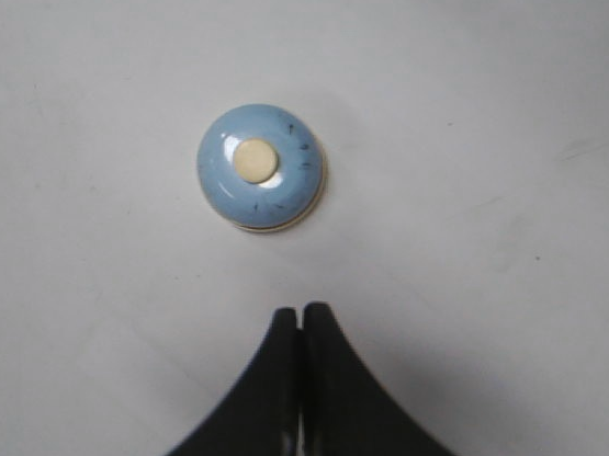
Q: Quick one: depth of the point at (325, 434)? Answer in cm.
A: Estimated at 7.5cm.
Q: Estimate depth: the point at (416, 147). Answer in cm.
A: That's 27.6cm.
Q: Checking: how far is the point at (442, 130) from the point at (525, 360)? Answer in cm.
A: They're about 12.2cm apart.
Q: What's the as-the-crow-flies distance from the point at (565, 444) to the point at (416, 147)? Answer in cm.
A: The distance is about 16.5cm.
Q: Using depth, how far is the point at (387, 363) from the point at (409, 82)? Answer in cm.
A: I'd say 14.3cm.
